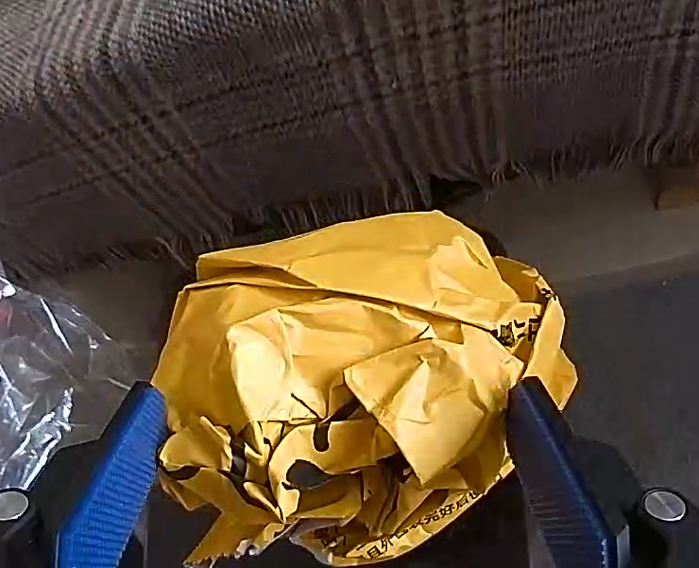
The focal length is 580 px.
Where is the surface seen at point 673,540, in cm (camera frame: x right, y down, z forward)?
(4.4, 3.5, 6.4)

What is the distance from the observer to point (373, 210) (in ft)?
0.943

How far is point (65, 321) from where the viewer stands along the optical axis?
15.9 centimetres

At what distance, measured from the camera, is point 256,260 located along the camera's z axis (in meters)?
0.131

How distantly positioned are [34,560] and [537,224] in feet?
1.509

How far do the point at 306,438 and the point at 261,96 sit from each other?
0.452 feet

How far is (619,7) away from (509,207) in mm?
320

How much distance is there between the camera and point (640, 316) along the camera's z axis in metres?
0.452

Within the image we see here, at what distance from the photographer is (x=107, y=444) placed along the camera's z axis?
3.62 inches

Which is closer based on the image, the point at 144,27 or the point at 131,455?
the point at 131,455

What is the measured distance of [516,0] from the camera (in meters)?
0.166

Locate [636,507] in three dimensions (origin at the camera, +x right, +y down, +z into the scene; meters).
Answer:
(0.041, 0.033, 0.072)

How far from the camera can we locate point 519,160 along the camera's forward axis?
0.826ft

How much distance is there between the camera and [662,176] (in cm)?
42.3

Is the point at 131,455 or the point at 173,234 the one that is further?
the point at 173,234

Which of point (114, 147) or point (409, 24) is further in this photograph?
point (114, 147)

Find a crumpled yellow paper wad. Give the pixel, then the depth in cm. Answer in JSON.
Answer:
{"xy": [359, 379], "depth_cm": 11.0}

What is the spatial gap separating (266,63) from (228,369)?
0.391 feet
